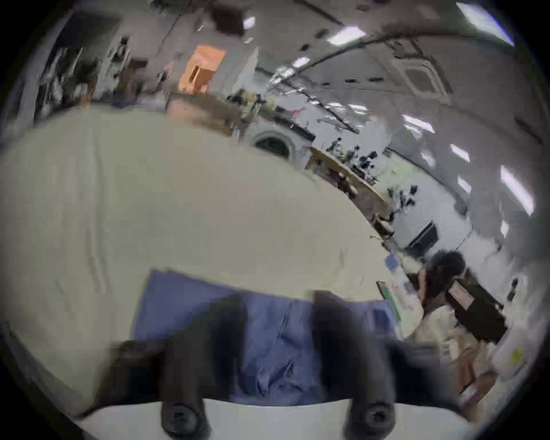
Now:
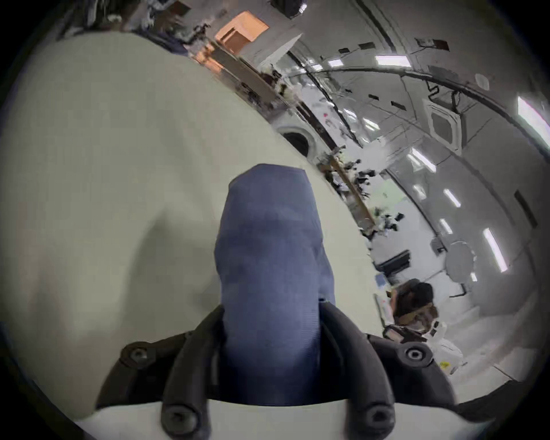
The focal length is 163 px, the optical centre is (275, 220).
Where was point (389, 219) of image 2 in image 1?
[404, 196]
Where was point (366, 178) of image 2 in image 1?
[368, 161]
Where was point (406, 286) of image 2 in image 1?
[433, 260]
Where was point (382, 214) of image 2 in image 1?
[396, 193]
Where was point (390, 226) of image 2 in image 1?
[406, 202]
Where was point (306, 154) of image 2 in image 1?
[286, 155]
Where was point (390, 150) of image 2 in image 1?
[384, 126]
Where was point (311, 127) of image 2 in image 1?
[280, 126]
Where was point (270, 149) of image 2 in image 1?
[203, 157]
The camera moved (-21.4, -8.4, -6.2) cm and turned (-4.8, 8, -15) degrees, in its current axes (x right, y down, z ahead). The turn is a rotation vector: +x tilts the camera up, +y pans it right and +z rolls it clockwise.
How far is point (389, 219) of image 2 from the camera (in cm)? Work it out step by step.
Same point in image 1: (404, 196)
Lens distortion: too large to triangulate
Depth by eye ≈ 358.7 cm
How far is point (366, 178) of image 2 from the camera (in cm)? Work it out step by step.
Same point in image 1: (368, 161)
Lens distortion: too large to triangulate
Depth by eye ≈ 397.6 cm
